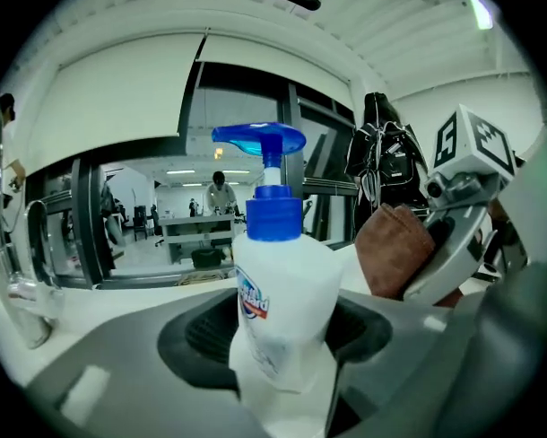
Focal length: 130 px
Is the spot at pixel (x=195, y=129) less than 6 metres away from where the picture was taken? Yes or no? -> yes
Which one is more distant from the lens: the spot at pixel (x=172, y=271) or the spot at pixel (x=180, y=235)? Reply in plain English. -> Looks like the spot at pixel (x=180, y=235).
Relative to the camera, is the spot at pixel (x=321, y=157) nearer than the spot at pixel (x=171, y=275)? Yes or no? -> no
